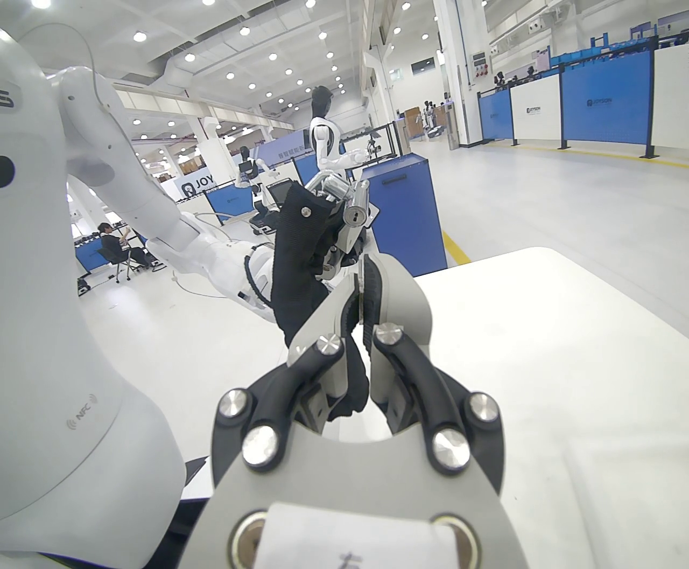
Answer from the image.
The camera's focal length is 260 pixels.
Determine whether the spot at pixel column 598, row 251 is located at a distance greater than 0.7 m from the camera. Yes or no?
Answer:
yes
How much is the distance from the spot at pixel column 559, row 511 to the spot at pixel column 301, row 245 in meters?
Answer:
around 0.41 m
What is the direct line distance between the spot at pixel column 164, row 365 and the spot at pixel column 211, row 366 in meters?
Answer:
around 0.55 m
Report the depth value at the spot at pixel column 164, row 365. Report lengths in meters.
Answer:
around 2.19 m
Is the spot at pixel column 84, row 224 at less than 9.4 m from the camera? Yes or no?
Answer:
yes
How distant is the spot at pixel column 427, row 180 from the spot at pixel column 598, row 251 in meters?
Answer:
around 1.16 m
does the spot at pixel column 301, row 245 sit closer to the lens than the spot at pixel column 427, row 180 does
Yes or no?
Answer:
yes
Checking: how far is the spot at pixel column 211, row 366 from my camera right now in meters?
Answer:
around 2.00 m
